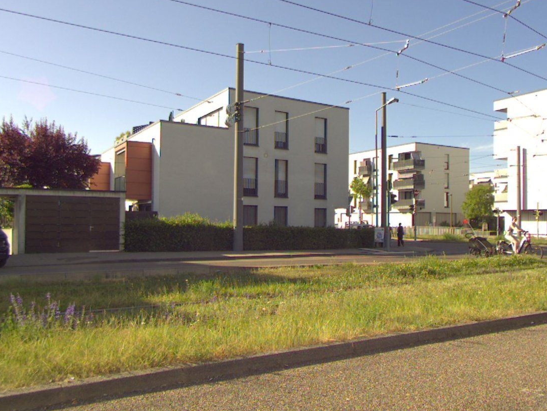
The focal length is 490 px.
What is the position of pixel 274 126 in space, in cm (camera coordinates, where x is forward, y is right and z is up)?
(3119, 1, 476)

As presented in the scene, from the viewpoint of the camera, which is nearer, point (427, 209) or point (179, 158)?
point (179, 158)

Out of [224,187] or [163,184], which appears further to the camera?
[224,187]

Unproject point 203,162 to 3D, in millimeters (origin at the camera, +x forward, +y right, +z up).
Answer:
(28117, -4006, 2337)

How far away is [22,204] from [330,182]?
19800mm

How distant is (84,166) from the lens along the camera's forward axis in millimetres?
28045

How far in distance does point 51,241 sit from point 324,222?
48.6 ft

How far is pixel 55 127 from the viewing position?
2881cm

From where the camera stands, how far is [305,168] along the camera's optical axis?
32.4 meters

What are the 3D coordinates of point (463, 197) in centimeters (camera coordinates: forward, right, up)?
(6920, 2582, 107)

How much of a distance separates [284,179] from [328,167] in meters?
3.69

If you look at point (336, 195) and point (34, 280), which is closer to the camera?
point (34, 280)

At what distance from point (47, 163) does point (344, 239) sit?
672 inches

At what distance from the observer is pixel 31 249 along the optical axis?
769 inches

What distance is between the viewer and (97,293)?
9.39 m

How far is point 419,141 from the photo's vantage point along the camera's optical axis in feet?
253

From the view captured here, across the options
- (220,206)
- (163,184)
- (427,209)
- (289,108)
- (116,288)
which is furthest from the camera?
(427,209)

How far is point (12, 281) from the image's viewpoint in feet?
35.6

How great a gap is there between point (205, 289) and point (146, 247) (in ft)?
42.9

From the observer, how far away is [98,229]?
21156mm

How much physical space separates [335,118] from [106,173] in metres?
17.3

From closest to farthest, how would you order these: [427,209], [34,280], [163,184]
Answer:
1. [34,280]
2. [163,184]
3. [427,209]

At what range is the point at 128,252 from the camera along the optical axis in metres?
19.6
